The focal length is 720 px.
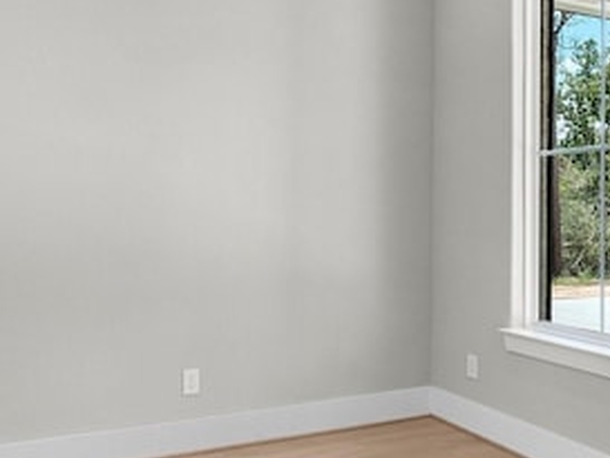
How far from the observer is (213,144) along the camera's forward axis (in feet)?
11.7

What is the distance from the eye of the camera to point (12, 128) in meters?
3.19

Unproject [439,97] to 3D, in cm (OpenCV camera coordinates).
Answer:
(77, -76, 407)

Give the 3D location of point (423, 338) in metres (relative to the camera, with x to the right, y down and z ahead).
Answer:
(0.69, 0.63, 4.14)

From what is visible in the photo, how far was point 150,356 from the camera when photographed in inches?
137

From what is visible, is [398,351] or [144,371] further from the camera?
[398,351]

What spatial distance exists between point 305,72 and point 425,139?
2.73 feet

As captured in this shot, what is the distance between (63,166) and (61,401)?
1.05 metres

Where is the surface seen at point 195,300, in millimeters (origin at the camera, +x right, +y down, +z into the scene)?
(-527, 346, 3562)

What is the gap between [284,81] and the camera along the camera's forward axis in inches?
146

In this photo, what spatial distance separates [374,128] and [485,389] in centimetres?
152

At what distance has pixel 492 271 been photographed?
3.68 meters

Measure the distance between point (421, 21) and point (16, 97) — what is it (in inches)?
86.3

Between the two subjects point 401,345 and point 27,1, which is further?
point 401,345

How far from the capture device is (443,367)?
13.3 ft

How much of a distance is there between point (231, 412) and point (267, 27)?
1.95 meters

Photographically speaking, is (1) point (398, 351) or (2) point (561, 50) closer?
(2) point (561, 50)

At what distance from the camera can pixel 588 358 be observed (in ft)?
10.0

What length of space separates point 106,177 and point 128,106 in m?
0.35

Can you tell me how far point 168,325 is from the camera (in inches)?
138

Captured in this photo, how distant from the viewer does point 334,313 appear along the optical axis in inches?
154
